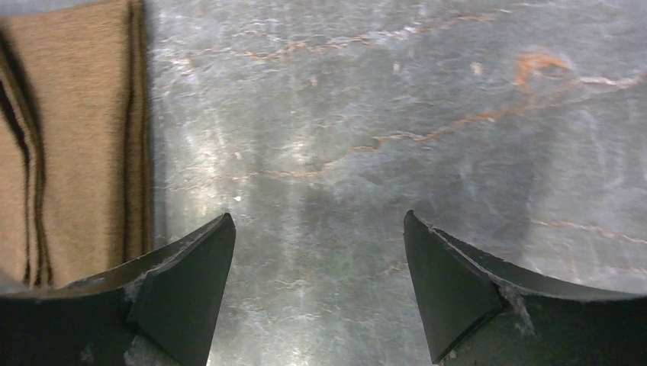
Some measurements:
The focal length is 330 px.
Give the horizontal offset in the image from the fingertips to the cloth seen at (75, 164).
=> Left by 6 in
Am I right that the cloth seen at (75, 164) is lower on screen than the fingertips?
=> No
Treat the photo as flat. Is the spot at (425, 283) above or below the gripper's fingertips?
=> Below
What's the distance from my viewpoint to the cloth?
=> About 8 in
